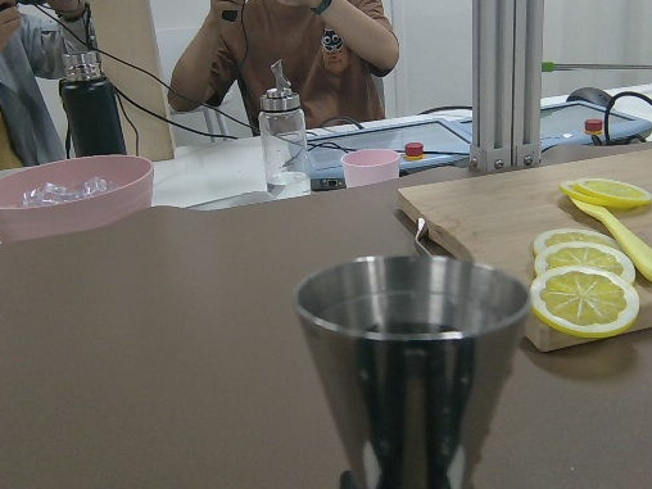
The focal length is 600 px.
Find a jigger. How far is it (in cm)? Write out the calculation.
Location: (411, 370)
Opposite edges: (318, 372), (508, 372)
Size in pixels = 508 - 318 = 190 px
True size ≈ 5.4 cm
Distance from the camera = focal length * true size / size in pixels = 600 * 5.4 / 190 = 17.1 cm
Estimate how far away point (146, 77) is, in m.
1.093
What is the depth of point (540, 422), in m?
0.276
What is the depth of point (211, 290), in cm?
41.6
